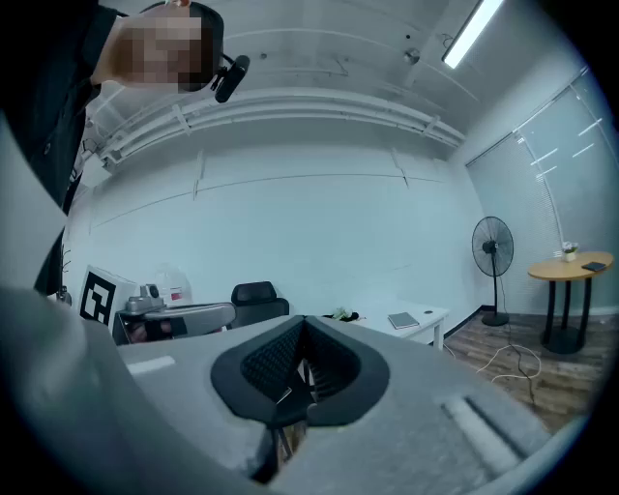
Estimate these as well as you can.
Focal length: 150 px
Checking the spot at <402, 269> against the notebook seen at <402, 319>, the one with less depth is the notebook seen at <402, 319>.
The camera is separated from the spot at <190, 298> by 1.15 m.
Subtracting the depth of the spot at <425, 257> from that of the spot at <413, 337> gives -0.72 m.
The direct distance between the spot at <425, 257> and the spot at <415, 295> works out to 0.45 m.
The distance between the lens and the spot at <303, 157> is 1.49 m.
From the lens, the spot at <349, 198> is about 1.43 m away.
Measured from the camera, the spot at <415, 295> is 1.31 m away.
